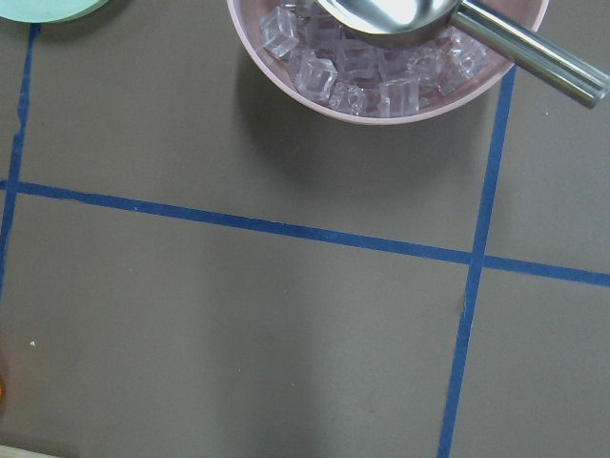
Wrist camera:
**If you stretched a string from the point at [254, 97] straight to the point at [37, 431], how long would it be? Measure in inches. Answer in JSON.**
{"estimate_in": 13.7}

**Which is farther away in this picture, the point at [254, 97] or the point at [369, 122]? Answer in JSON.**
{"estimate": "point at [254, 97]"}

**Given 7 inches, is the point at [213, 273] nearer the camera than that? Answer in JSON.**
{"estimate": false}

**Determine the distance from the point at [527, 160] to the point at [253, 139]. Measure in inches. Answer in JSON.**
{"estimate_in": 8.8}

